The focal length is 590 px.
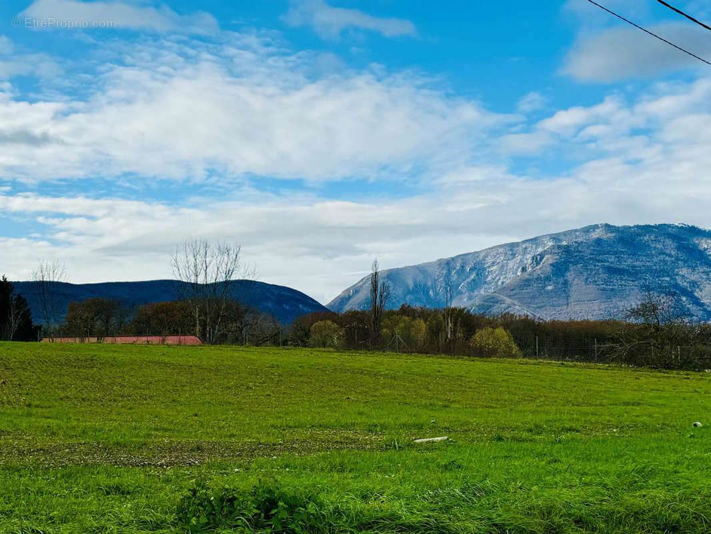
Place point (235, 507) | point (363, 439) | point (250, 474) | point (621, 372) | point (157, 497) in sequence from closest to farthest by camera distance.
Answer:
point (235, 507)
point (157, 497)
point (250, 474)
point (363, 439)
point (621, 372)

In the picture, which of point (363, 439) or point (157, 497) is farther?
point (363, 439)

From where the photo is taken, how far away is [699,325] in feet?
240

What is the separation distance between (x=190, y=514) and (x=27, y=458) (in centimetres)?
669

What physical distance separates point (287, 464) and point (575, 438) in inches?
326

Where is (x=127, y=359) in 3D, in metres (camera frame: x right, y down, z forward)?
(-16.77, 6.80, 43.28)

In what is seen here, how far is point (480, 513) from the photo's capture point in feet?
23.0

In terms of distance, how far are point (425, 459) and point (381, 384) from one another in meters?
22.4

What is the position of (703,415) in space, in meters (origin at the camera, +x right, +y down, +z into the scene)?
(13.84, 5.91, 23.39)

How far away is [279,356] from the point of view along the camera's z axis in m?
51.7

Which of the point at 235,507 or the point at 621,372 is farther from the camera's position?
the point at 621,372

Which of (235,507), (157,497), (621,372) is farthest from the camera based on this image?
(621,372)

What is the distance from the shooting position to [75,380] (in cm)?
3081

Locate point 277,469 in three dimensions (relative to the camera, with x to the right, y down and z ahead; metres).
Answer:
(-1.42, 3.68, 10.68)

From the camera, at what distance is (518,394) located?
1221 inches

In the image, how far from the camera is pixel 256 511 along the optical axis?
643 cm

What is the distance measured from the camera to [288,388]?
30578mm

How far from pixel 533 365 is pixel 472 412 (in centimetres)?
3597

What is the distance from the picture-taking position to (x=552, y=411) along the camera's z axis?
23.3 metres

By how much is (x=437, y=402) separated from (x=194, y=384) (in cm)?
1331

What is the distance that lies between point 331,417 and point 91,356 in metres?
29.2

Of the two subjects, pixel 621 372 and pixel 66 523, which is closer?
pixel 66 523

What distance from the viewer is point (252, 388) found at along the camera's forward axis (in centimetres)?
2992
